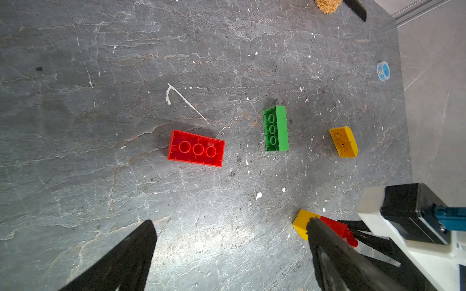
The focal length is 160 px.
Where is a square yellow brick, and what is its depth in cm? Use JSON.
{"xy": [342, 133], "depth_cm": 33.0}
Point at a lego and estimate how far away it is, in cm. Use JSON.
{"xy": [195, 149], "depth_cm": 19.4}
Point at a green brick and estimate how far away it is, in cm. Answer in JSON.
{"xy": [275, 123], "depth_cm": 24.9}
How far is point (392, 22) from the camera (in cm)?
57.0
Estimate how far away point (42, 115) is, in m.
0.149
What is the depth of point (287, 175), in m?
0.280
